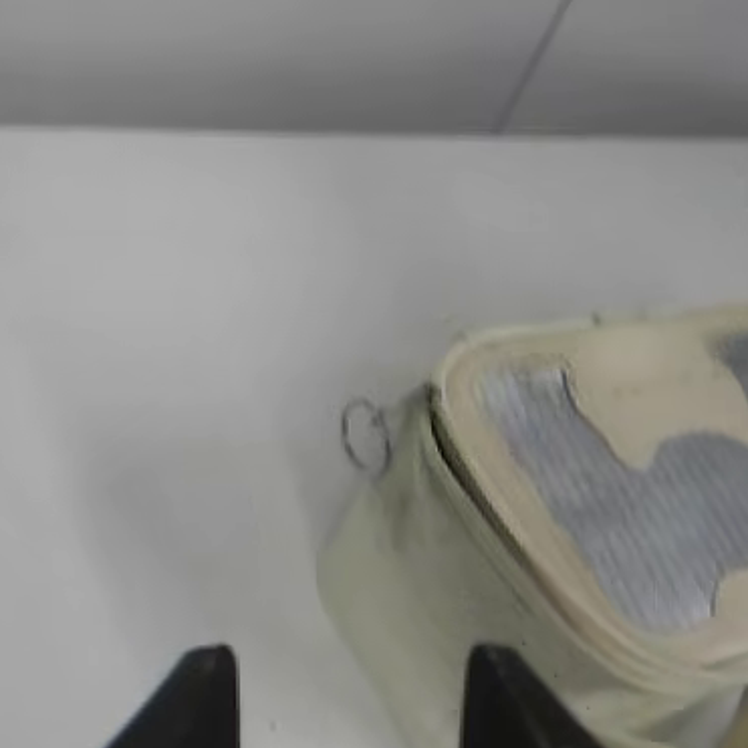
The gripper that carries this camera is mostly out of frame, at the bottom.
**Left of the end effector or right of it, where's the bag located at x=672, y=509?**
Right.

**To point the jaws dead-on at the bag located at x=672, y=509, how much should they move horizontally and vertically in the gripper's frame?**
Right 111mm, then down 62mm.

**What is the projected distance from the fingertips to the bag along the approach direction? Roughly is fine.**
Approx. 206mm.

